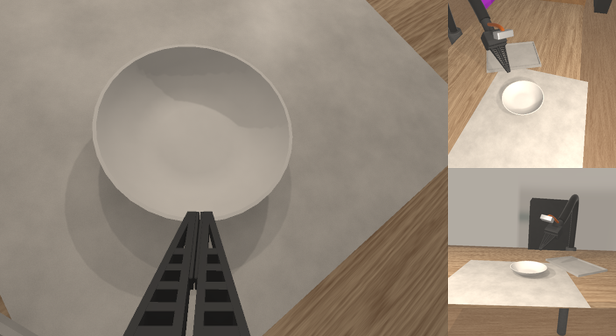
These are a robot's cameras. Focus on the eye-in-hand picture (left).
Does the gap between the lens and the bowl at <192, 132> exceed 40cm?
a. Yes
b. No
b.
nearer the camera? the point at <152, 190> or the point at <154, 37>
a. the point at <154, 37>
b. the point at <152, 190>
b.
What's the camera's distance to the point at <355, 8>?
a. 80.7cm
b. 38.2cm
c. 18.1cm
b.
